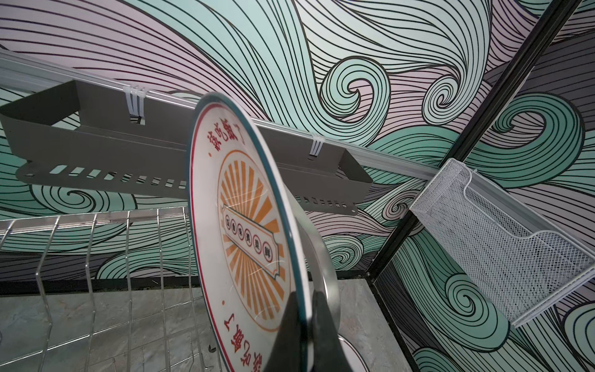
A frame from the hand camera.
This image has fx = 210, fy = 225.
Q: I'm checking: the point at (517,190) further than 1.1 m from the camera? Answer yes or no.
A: no
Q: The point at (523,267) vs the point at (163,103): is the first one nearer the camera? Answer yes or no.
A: no
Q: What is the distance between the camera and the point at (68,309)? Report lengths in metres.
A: 0.38 m
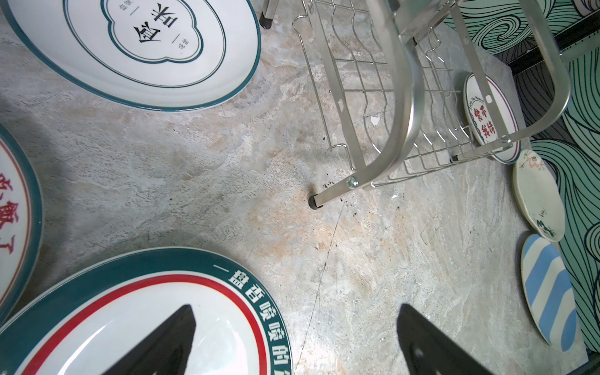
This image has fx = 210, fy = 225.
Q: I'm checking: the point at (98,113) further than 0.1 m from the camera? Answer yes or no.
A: yes
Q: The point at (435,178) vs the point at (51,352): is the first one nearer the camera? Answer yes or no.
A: no
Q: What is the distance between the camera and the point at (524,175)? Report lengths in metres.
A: 0.49 m
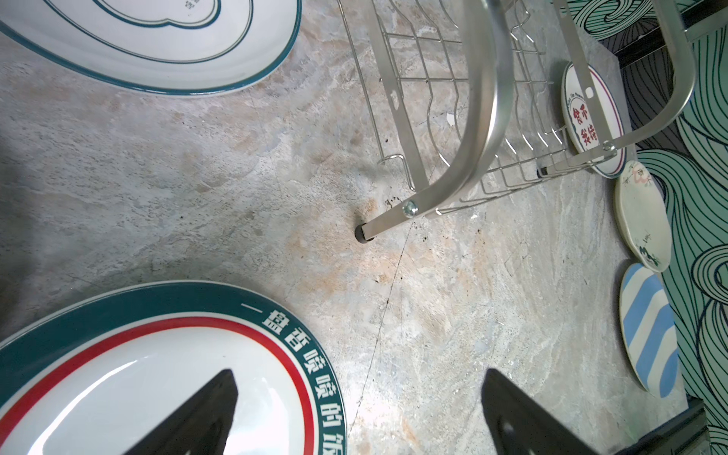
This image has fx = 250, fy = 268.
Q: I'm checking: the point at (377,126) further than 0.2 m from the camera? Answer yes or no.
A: yes
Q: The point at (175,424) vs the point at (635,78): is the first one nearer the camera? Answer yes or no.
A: yes
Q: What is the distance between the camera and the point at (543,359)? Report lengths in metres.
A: 0.31 m
